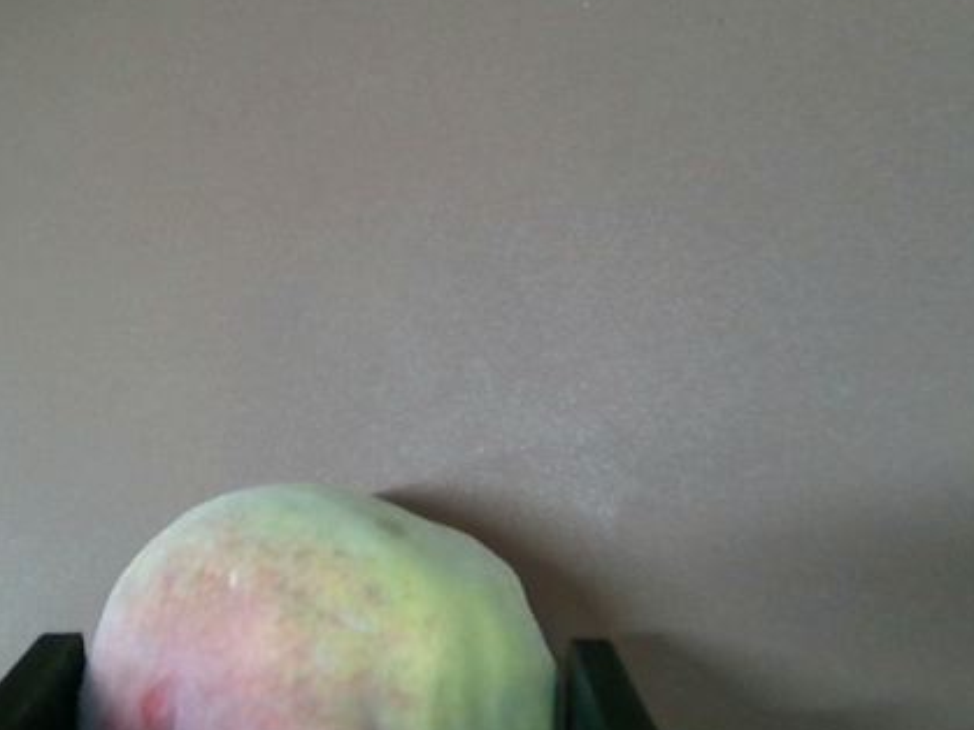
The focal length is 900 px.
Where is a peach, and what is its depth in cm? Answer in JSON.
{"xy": [321, 693], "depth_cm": 11.8}
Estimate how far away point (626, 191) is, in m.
0.177
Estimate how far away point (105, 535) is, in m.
0.219
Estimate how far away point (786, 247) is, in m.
0.162
